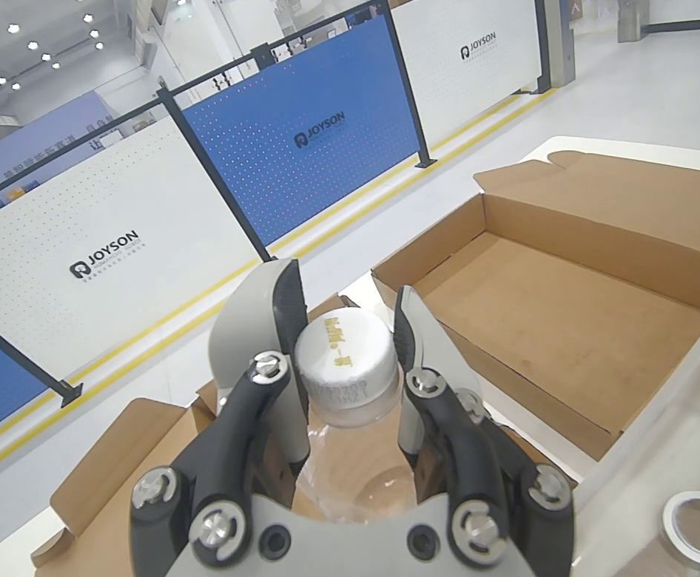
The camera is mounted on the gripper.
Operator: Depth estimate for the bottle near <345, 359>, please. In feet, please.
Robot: 0.4
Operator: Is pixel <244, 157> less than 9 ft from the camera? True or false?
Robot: True.
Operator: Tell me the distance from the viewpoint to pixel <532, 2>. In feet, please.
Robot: 8.9
